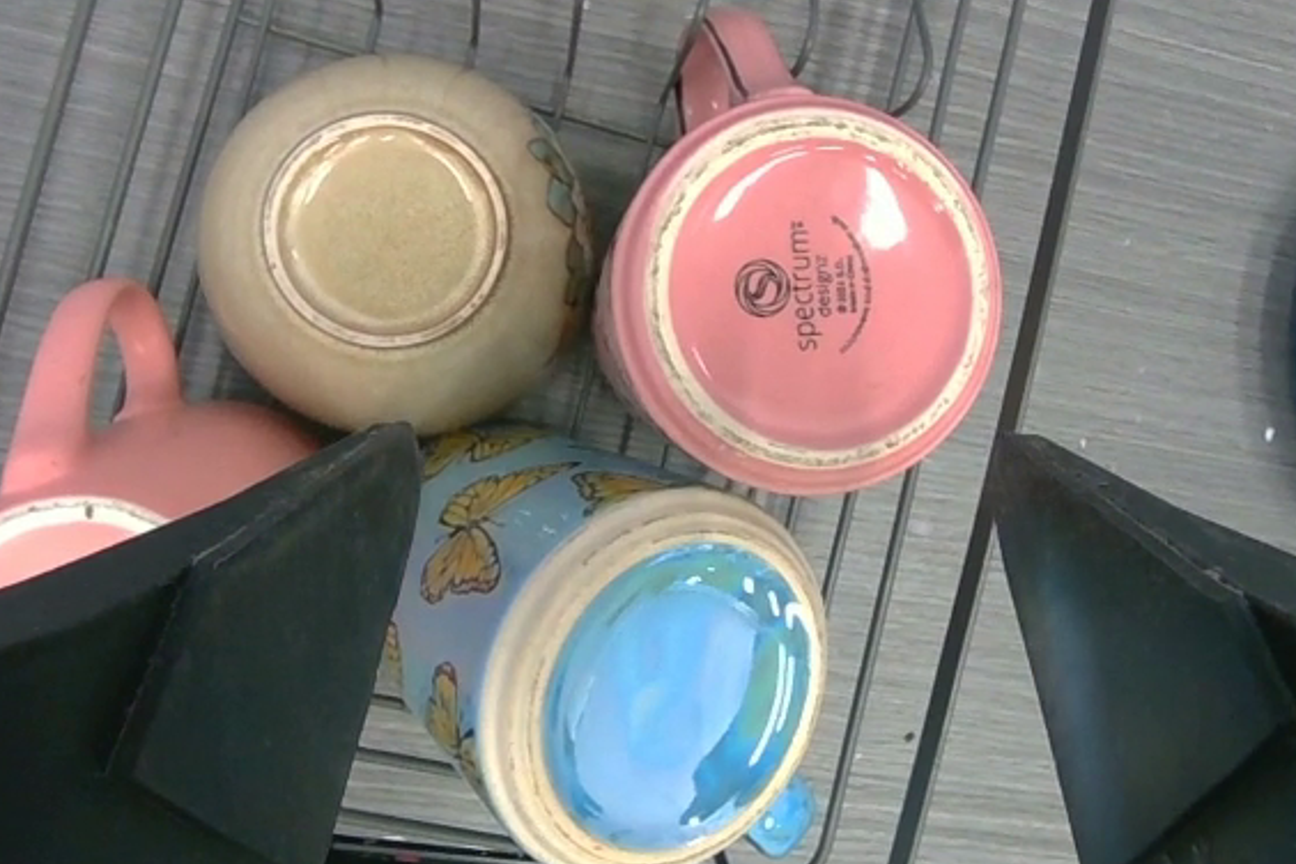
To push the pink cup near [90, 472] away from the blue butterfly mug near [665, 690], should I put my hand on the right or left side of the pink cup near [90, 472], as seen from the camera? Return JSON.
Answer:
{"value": "right"}
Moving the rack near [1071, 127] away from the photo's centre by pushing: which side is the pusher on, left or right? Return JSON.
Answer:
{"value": "left"}
